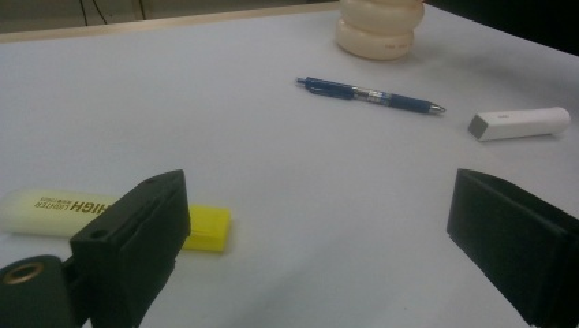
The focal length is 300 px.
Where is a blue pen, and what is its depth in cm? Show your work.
Position in the image: (368, 94)
Edges: (296, 82), (445, 112)
Size in the image = √((445 - 296)² + (112 - 82)²) = 152 px
Actual size ≈ 14.6 cm
Depth = focal length · actual size / size in the image = 300 · 14.6 / 152 = 28.8 cm
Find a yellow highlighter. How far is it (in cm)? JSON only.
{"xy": [82, 211], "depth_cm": 15.4}
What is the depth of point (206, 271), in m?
0.151
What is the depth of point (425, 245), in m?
0.175
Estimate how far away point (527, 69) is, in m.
0.396
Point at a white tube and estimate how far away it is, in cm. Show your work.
Position in the image: (523, 122)
Edges: (518, 111), (520, 137)
Size in the image = √((520 - 518)² + (137 - 111)²) = 26 px
Actual size ≈ 2.4 cm
Depth = focal length · actual size / size in the image = 300 · 2.4 / 26 = 27.7 cm
